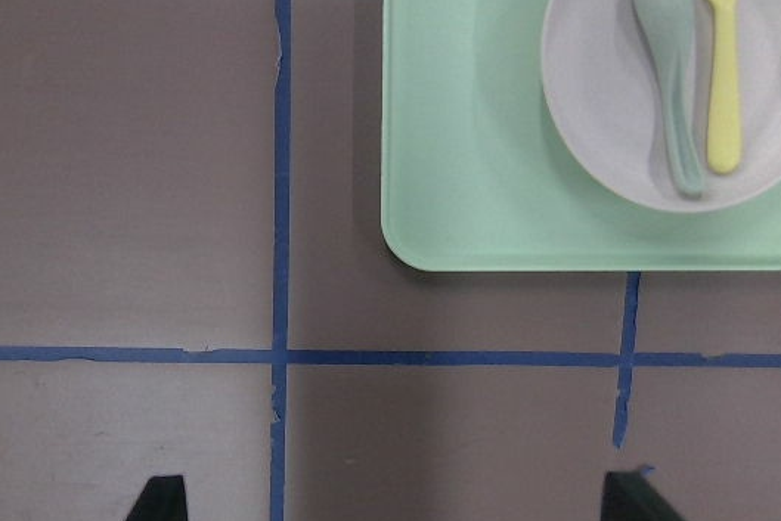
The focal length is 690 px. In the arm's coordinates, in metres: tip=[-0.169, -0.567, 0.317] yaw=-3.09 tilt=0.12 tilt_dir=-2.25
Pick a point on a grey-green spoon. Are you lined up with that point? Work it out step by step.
Grey-green spoon: pixel (663, 3)
Spot straight below the gripper: (333, 332)
Gap right in the picture ~ 0.208 m
Gap up in the picture ~ 0.204 m
Picture right, in the arm's axes = (cos(yaw), sin(yaw)) = (cos(-3.09), sin(-3.09)) = (-0.999, -0.052)
Picture up, in the arm's axes = (-sin(yaw), cos(yaw)) = (0.052, -0.999)
Move = gap right * picture right + gap up * picture up = 0.208 * (-0.999, -0.052) + 0.204 * (0.052, -0.999) = (-0.197, -0.215) m
New position = tip + move = (-0.169, -0.567) + (-0.197, -0.215) = (-0.366, -0.782) m
Length of the move = sqrt((-0.197)**2 + (-0.215)**2) = 0.292 m
Lined up (within 0.02 m)? 0.292 >= 0.02, so no
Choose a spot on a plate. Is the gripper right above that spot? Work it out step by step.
Plate: pixel (601, 87)
Spot straight below the gripper: (333, 332)
Gap right in the picture ~ 0.171 m
Gap up in the picture ~ 0.153 m
Picture right, in the arm's axes = (cos(yaw), sin(yaw)) = (cos(-3.09), sin(-3.09)) = (-0.999, -0.052)
Picture up, in the arm's axes = (-sin(yaw), cos(yaw)) = (0.052, -0.999)
Move = gap right * picture right + gap up * picture up = 0.171 * (-0.999, -0.052) + 0.153 * (0.052, -0.999) = (-0.163, -0.162) m
New position = tip + move = (-0.169, -0.567) + (-0.163, -0.162) = (-0.332, -0.729) m
Length of the move = sqrt((-0.163)**2 + (-0.162)**2) = 0.230 m
Lined up (within 0.02 m)? 0.230 >= 0.02, so no
